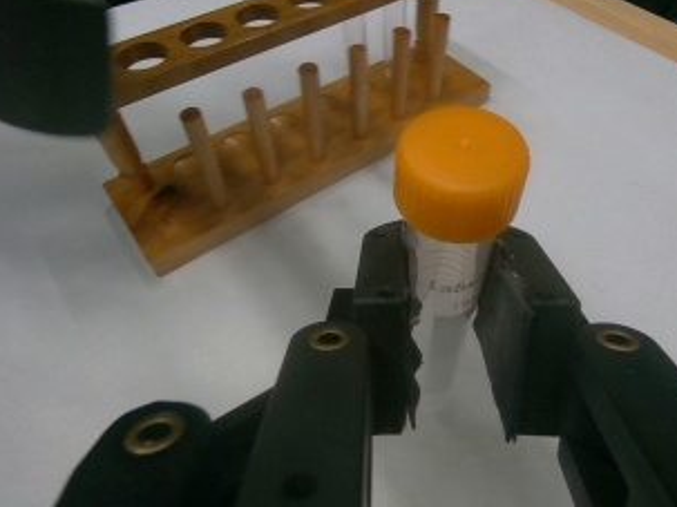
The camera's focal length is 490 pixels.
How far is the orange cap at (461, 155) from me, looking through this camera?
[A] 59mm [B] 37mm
A
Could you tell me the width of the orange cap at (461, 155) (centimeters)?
1.6cm
